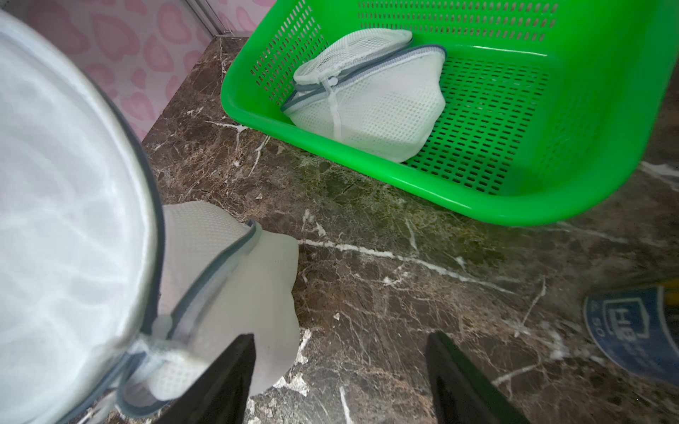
[INFO] gripper approach distance the basket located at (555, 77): 22.6 cm
[INFO] left/right shift for the grey zip strip located at (401, 55): right 6.9 cm
[INFO] lateral move to align with the basket: right 23.1 cm
[INFO] the grey zip strip located at (401, 55) camera distance: 26.2 cm
[INFO] Image vertical correction to aim the gripper at the grey zip strip located at (401, 55): up
